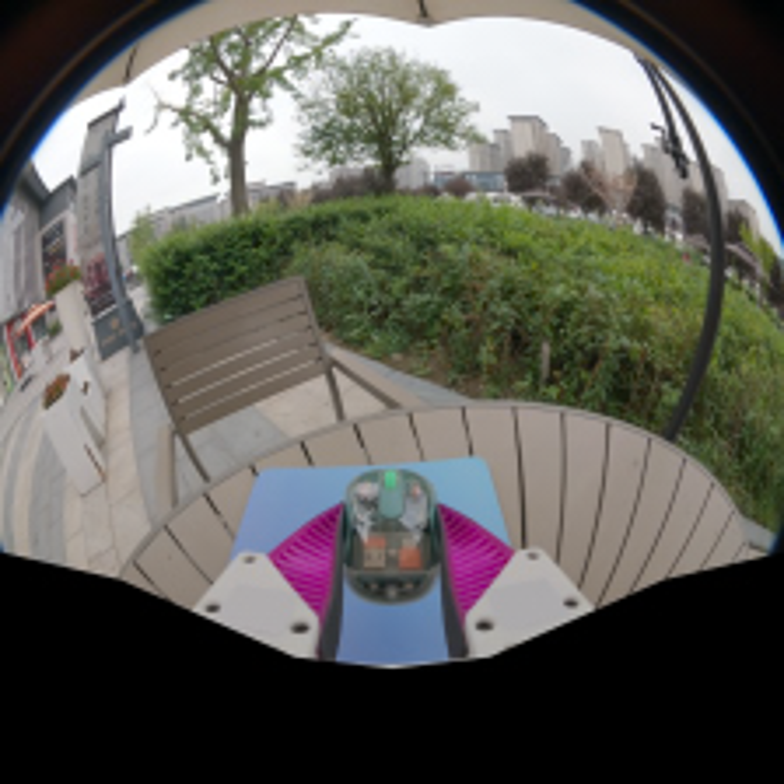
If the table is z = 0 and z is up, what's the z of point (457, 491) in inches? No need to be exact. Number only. 0
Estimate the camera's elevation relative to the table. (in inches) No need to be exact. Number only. 10
